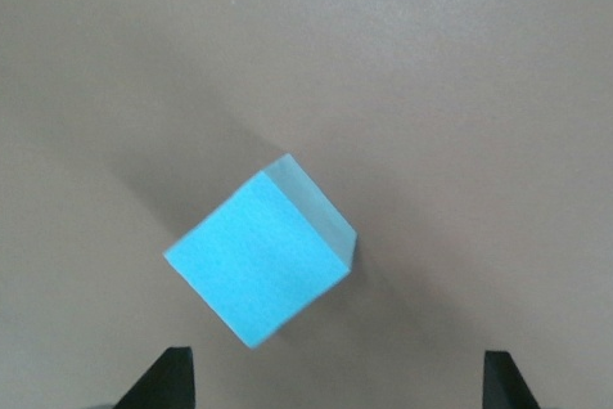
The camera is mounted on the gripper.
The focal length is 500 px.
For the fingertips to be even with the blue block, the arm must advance 6 centimeters.
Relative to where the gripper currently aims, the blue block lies 3 centimeters left and 2 centimeters up.
